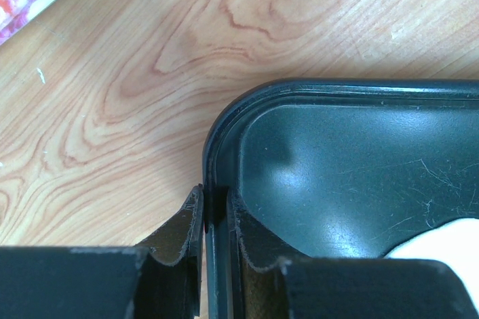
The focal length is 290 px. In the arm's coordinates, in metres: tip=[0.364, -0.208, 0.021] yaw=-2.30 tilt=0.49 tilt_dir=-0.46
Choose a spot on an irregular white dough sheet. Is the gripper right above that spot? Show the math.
Irregular white dough sheet: pixel (461, 244)
Spot straight below the gripper: (217, 188)
Error right in the picture ~ 0.135 m
Error up in the picture ~ -0.028 m
Picture right, in the arm's axes = (cos(yaw), sin(yaw)) = (cos(-2.30), sin(-2.30)) = (-0.666, -0.746)
Picture up, in the arm's axes = (-sin(yaw), cos(yaw)) = (0.746, -0.666)
Move = error right * picture right + error up * picture up = 0.135 * (-0.666, -0.746) + (-0.028) * (0.746, -0.666) = (-0.111, -0.082) m
New position = tip + move = (0.364, -0.208) + (-0.111, -0.082) = (0.253, -0.290) m
Distance to move = sqrt((-0.111)**2 + (-0.082)**2) = 0.138 m
Lined up (within 0.02 m)? 0.138 >= 0.02, so no
